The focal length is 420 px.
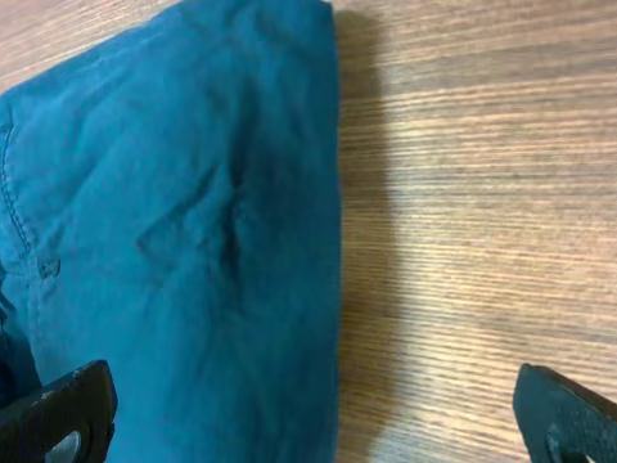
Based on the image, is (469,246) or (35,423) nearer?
(35,423)

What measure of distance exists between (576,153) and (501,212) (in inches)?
1.35

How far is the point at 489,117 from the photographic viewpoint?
16.7 cm

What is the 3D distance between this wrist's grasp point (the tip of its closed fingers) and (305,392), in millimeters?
79

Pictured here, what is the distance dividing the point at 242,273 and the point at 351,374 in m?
0.077

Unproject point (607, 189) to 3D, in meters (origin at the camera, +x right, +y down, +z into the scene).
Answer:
(0.111, -0.015, 0.149)

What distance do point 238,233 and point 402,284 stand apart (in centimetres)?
7.6

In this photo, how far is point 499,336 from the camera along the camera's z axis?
168mm

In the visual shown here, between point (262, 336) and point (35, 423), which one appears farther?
point (262, 336)

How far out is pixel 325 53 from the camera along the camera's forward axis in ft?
0.588

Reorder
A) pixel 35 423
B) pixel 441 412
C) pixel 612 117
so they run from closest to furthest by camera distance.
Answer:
pixel 35 423 → pixel 612 117 → pixel 441 412

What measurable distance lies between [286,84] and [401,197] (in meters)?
0.070

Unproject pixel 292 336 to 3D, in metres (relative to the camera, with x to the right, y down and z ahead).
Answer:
(-0.006, 0.042, 0.169)

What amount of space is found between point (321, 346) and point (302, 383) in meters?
0.016

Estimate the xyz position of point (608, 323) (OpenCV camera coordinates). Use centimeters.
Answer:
(11.2, 3.4, 15.0)

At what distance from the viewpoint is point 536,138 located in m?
0.159

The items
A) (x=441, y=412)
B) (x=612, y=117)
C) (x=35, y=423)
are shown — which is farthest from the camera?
(x=441, y=412)

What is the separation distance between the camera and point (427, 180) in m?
0.180

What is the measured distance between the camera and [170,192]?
0.171 meters

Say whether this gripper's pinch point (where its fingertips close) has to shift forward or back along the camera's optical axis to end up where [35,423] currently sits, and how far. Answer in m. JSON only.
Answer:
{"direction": "back", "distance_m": 0.025}

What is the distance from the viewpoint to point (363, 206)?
194 mm

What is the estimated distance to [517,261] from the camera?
16.4cm

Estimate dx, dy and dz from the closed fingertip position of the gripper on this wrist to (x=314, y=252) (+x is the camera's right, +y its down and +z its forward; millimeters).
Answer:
(-1, -26, 79)

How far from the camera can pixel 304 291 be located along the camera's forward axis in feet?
0.562

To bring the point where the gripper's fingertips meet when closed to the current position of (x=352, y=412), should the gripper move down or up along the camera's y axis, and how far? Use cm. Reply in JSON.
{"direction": "down", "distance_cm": 5.2}
